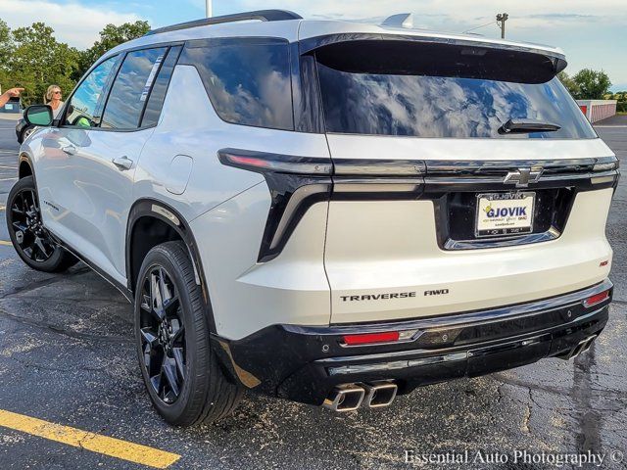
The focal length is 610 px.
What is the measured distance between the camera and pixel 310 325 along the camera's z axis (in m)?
2.24

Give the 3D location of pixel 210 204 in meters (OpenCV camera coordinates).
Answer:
(-0.41, -0.12, 2.47)

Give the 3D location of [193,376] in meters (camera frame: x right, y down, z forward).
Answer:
(-0.52, 0.61, 2.64)

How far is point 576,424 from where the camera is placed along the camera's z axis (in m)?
3.01

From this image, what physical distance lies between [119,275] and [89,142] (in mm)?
894

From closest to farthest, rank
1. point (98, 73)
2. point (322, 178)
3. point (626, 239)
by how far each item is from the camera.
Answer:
point (322, 178), point (98, 73), point (626, 239)

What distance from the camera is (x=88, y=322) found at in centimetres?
432

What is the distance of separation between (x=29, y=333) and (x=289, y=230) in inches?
106

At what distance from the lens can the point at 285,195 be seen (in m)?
2.16

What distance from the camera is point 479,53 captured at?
259 cm

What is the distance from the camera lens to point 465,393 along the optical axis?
3.34 meters

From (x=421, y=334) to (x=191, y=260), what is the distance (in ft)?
3.44

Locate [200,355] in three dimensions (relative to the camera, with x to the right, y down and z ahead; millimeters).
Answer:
(-479, 512, 2604)

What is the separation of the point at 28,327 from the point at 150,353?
1594 millimetres

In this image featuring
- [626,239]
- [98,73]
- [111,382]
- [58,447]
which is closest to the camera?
[58,447]

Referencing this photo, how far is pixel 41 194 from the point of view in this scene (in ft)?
16.1

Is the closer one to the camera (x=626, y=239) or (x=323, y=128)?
(x=323, y=128)

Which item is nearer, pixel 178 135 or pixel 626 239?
pixel 178 135

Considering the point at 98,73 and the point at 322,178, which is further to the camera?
the point at 98,73

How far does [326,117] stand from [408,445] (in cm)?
156

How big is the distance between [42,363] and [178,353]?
1285 millimetres

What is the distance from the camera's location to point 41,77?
76625 millimetres

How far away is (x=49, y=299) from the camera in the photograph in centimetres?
480
